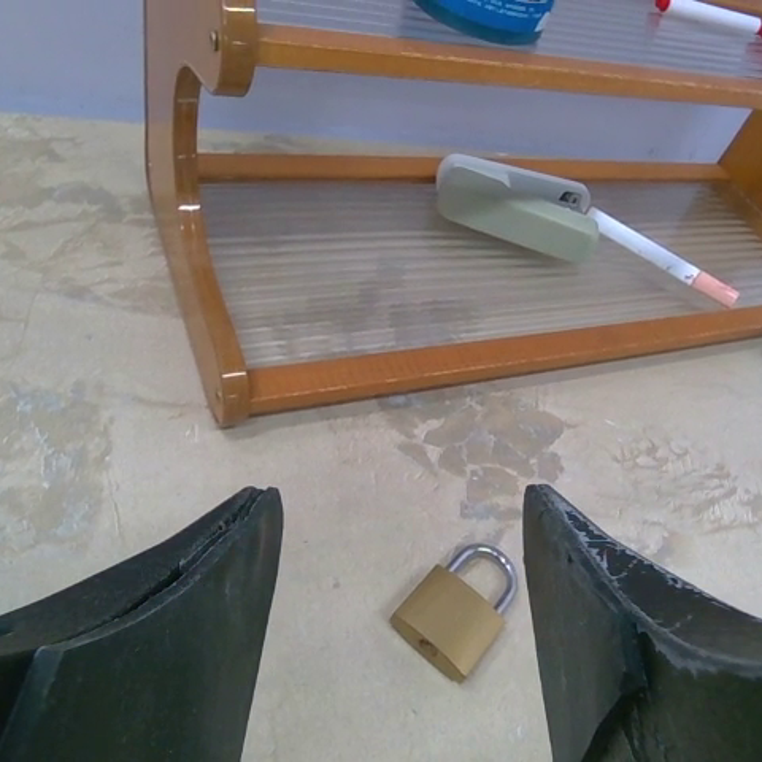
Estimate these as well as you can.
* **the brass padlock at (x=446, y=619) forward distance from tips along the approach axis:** 3.2 cm
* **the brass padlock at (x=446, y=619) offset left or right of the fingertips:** 1.2 cm to the right
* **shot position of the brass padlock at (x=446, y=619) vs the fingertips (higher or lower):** lower
